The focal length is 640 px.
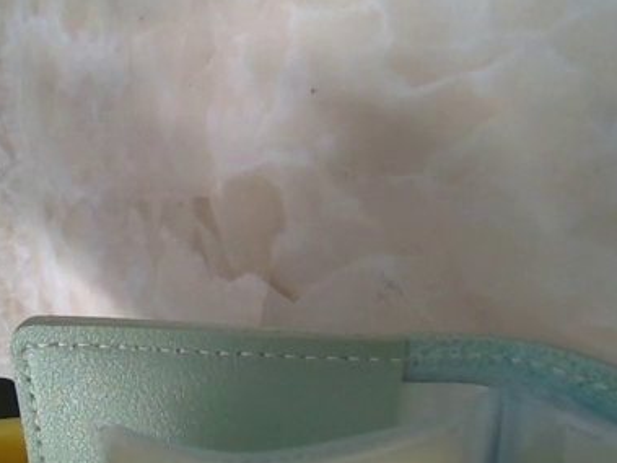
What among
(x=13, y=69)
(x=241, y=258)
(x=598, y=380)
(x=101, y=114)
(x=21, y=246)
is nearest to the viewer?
(x=598, y=380)

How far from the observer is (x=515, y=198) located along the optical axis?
3.72 inches

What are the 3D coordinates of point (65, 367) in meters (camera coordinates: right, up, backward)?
(-0.035, -0.020, -0.089)

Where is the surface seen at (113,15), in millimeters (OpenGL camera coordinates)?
(-58, 64, -194)

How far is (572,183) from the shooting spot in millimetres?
87

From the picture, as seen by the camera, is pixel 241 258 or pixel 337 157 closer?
pixel 337 157

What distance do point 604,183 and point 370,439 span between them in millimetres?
45

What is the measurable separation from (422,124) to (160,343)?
0.054 m

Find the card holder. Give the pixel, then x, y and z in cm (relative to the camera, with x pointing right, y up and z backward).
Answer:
(215, 361), at (-1.3, -1.8, -8.6)

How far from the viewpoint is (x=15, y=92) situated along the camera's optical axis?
0.931 feet

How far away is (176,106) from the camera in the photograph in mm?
170

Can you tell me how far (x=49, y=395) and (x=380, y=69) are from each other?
7.5 cm

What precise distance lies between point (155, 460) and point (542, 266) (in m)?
0.061

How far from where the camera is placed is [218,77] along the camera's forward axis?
0.499 ft

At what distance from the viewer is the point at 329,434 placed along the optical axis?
8.9cm

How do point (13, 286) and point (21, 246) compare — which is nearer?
point (21, 246)

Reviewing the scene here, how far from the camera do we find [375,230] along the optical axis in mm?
117

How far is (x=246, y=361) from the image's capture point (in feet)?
0.282
